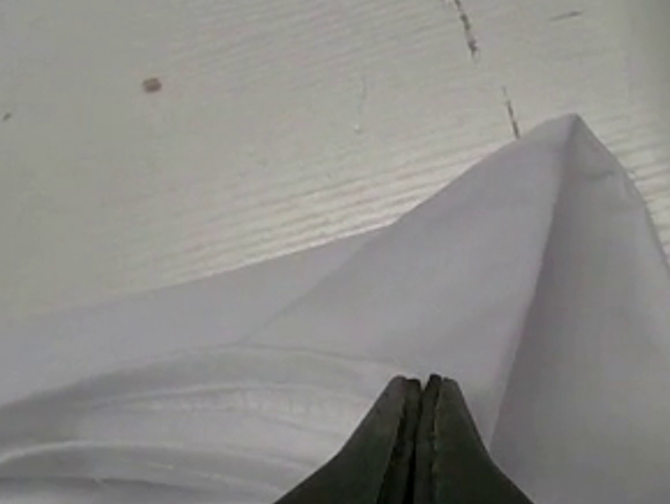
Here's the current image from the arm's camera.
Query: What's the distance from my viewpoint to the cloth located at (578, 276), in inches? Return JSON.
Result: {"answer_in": 11.0}
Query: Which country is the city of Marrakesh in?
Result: Marrakesh is in Morocco.
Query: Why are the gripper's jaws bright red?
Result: The gripper's jaws aren't bright red; they are dark, nearly black.
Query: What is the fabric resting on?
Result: The fabric is lying on a pale surface with a wood-like grain.
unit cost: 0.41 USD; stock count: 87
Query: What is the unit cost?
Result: The unit cost is 0.41 USD.
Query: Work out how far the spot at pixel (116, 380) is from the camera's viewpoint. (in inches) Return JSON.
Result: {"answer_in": 12.4}
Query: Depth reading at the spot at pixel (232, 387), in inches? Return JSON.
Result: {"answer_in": 12.0}
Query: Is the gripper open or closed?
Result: The gripper is closed, or very nearly so, with its jaws together.
